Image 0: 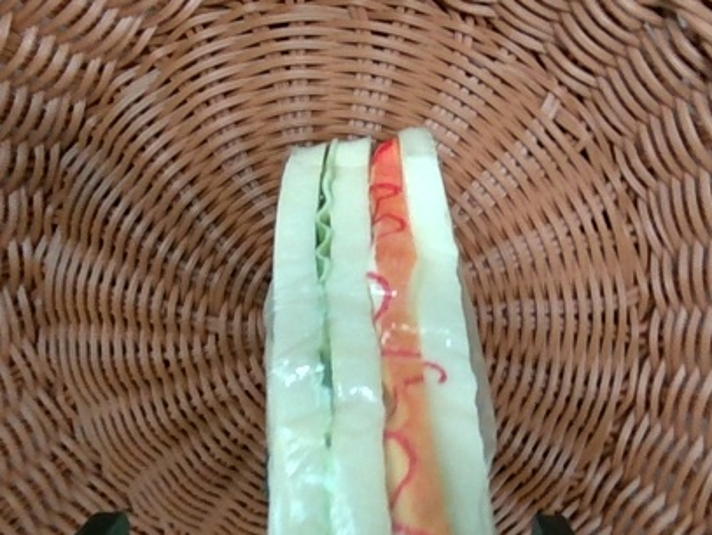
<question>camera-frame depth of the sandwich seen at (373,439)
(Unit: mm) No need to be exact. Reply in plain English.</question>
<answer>Around 154 mm.</answer>
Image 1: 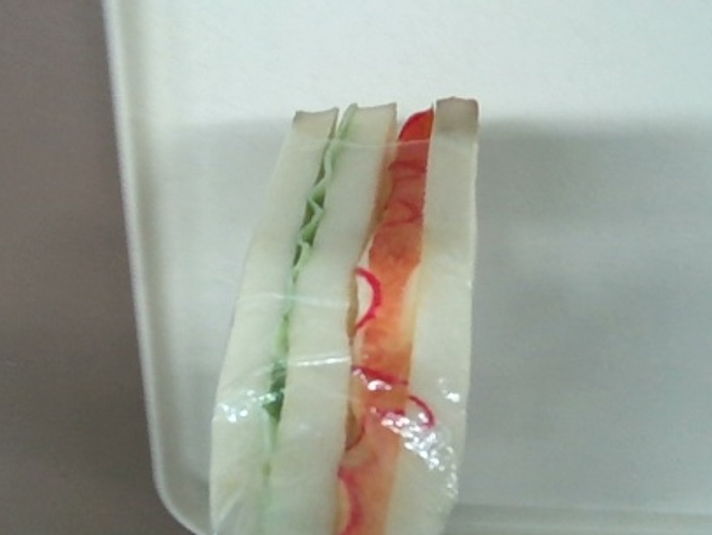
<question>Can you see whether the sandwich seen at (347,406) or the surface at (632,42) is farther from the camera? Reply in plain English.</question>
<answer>The more distant is the surface at (632,42).</answer>
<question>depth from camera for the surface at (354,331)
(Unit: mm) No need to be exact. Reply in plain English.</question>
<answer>I'd say 112 mm.</answer>
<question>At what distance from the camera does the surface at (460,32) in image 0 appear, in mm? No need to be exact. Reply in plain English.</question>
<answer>Approximately 223 mm.</answer>
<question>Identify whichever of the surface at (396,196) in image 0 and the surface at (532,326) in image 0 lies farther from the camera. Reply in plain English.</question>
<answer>The surface at (532,326) in image 0 is more distant.</answer>
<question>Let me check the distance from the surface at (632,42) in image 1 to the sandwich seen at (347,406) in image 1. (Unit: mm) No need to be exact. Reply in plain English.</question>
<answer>I'd say 168 mm.</answer>
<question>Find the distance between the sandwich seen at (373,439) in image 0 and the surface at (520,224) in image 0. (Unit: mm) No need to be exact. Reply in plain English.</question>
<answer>About 106 mm, straight-line.</answer>
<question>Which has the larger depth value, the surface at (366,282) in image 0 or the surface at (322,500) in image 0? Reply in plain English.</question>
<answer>The surface at (366,282) in image 0 is farther.</answer>
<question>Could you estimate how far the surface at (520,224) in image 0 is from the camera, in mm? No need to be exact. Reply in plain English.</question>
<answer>Roughly 229 mm from the viewpoint.</answer>
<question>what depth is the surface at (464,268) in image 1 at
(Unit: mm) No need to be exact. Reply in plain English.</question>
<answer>118 mm or so.</answer>
